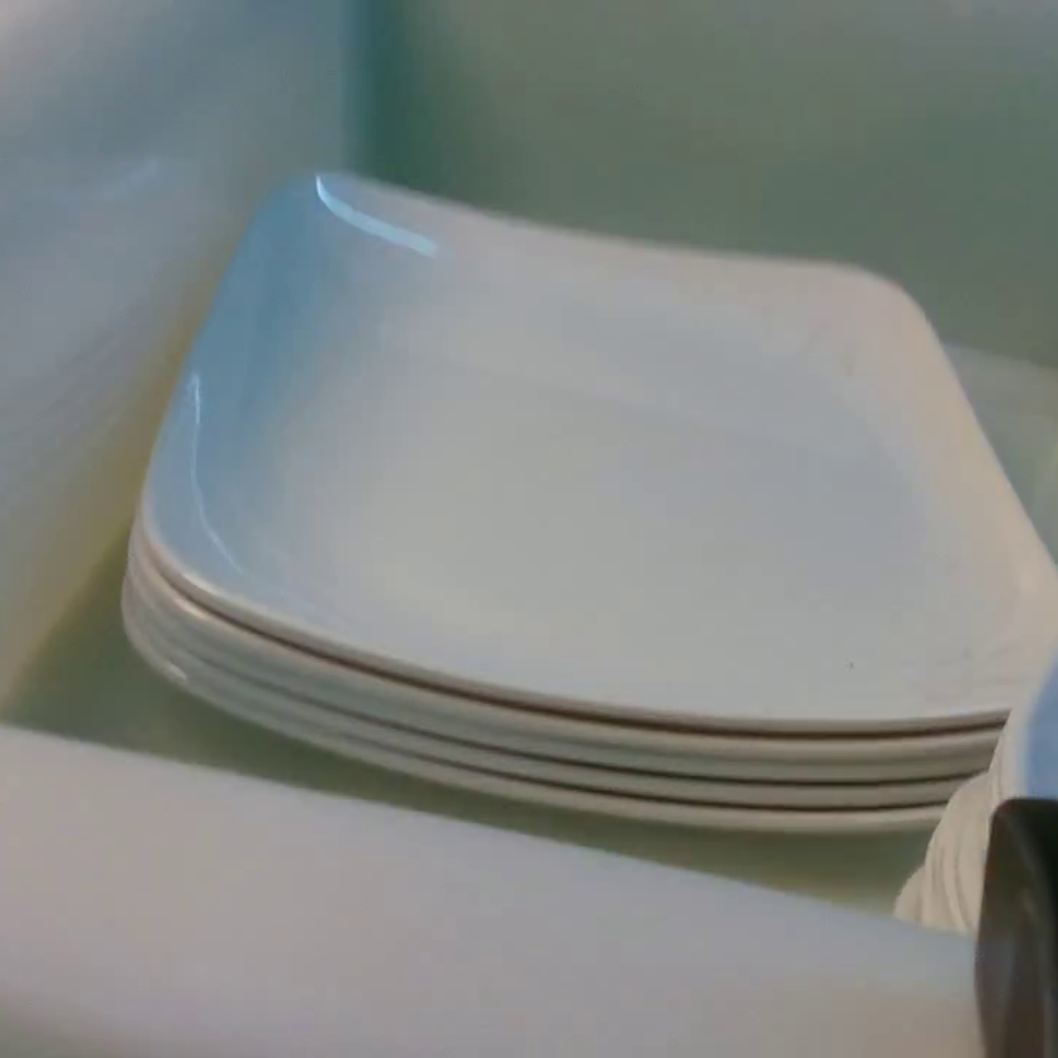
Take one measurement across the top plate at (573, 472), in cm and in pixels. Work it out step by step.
Real span ≈ 24.0 cm
Edge pixels: (176, 393), (1045, 551)
Span in the image = sqrt((1045 - 176)^2 + (551 - 393)^2) = 883 px
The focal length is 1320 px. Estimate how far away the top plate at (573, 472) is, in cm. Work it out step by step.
Distance = focal length * real span / span in the image = 1320 * 24.0 / 883 = 35.9 cm
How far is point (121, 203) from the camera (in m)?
0.345
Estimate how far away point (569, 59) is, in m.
0.520
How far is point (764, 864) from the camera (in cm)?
31.5
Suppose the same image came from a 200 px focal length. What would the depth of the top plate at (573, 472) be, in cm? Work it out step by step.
Distance = focal length * real span / span in the image = 200 * 24.0 / 883 = 5.4 cm
